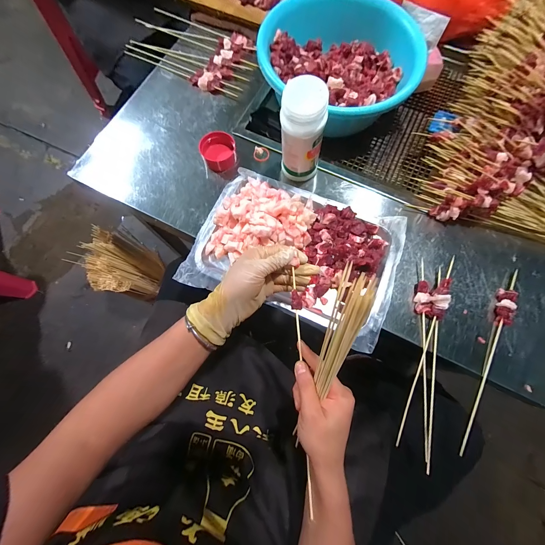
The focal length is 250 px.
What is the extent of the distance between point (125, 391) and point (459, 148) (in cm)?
61.8

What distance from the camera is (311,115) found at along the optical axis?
1.050 ft

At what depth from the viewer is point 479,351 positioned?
1.258 feet

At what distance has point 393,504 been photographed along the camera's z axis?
37.2 centimetres

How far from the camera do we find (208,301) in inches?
11.89

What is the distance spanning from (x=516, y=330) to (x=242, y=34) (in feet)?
2.59

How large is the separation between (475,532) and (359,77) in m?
1.48

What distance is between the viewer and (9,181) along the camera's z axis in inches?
42.13

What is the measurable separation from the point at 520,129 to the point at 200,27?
0.68m

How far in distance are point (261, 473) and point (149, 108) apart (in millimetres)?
697

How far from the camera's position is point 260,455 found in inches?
15.16

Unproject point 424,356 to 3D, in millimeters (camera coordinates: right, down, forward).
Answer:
(231, 127, 379)

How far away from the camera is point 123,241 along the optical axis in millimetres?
720

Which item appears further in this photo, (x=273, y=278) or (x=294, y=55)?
(x=294, y=55)

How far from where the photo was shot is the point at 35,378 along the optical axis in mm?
852

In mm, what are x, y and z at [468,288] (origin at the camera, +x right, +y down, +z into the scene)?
(320, 26, 408)

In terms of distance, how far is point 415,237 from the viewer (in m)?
0.44

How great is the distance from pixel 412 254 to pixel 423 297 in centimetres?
8.0

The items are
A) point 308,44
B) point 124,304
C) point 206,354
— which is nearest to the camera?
point 206,354

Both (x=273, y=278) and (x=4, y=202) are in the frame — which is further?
(x=4, y=202)

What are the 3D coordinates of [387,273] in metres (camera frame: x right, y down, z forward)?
(0.184, 0.001, 0.399)

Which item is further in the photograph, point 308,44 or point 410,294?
point 308,44

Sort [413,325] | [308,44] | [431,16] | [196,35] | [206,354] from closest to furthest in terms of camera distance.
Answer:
[206,354], [413,325], [431,16], [308,44], [196,35]
